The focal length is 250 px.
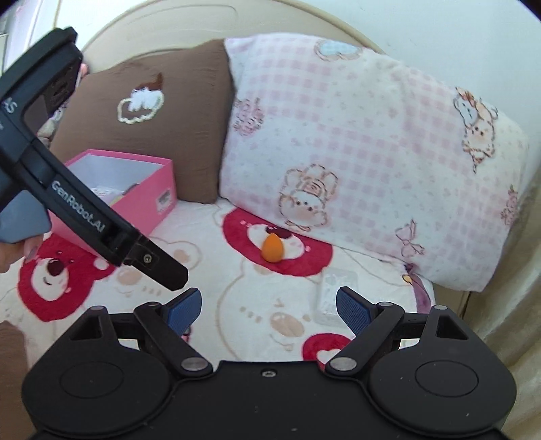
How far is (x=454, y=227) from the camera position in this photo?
37.3 cm

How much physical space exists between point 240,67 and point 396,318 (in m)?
0.521

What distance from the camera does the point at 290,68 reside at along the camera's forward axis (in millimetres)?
364

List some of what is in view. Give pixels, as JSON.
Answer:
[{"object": "case", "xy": [332, 294]}]

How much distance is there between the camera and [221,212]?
1.703ft

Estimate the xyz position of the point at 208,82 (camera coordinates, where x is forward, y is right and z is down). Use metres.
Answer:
(0.425, -0.119, -0.302)

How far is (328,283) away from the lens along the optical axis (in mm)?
371

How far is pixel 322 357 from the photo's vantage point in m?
0.296

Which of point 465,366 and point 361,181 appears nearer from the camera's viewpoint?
point 465,366

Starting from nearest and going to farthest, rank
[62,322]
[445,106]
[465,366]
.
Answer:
[465,366], [62,322], [445,106]

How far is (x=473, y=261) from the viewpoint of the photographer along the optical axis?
0.379m

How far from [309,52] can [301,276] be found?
386 mm

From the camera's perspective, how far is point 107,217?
90mm

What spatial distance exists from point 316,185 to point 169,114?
33.1 cm

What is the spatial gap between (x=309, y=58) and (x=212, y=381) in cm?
45.6

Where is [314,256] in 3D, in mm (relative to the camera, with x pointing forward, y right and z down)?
(448, 84, 38)

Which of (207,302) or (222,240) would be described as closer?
(207,302)

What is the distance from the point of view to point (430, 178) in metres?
0.361
